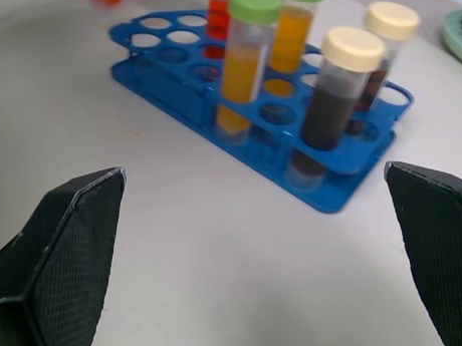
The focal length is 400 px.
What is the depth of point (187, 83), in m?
0.308
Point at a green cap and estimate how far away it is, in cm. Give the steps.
Pixel: (252, 4)
Endpoints: (229, 5), (281, 5)
Size in pixels = 281 - 229 = 52 px
Physical size: about 3.4 cm
Distance from the camera = focal length * physical size / size in pixels = 400 * 3.4 / 52 = 26.2 cm
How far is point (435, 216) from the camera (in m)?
0.079
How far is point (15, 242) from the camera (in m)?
0.064
